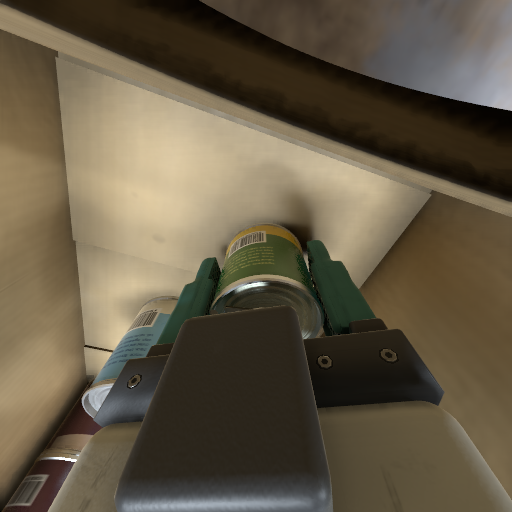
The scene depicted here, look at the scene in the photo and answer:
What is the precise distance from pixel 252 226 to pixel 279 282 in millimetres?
68

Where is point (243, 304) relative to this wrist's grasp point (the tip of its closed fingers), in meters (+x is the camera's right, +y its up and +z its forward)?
(-0.012, -0.019, -0.047)

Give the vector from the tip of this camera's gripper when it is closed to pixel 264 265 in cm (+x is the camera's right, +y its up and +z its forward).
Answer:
(-0.1, 0.2, -4.9)

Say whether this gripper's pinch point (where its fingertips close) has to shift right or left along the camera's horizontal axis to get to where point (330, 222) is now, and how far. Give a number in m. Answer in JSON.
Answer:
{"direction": "right", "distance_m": 0.051}

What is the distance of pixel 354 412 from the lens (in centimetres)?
5.1

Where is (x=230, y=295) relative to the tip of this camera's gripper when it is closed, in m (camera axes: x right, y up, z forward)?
(-0.019, -0.013, -0.050)

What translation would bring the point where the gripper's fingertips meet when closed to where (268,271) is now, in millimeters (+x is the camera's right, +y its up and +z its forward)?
(1, -1, -53)

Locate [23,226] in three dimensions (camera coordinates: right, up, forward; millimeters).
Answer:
(-141, 18, 128)

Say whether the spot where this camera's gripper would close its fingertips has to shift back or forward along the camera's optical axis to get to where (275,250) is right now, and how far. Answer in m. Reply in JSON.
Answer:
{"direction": "back", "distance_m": 0.034}

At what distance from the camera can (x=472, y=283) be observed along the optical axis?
11.2 centimetres

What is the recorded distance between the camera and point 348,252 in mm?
175

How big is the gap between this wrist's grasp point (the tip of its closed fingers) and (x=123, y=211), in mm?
113

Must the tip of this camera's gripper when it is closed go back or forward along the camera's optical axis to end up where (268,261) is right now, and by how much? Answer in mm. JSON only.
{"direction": "back", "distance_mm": 45}

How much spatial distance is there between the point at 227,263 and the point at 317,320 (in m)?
0.06

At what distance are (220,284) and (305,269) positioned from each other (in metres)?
0.05

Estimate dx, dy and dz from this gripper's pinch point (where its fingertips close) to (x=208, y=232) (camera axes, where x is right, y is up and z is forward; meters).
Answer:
(-0.043, 0.025, 0.010)

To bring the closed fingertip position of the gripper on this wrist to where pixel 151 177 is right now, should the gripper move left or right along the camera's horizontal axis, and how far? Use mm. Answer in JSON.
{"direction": "left", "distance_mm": 78}

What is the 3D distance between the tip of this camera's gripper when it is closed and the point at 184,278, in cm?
8.2

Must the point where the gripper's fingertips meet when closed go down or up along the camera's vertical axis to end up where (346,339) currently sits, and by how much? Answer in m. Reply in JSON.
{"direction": "down", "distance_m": 0.020}

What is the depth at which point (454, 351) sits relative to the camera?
110 mm
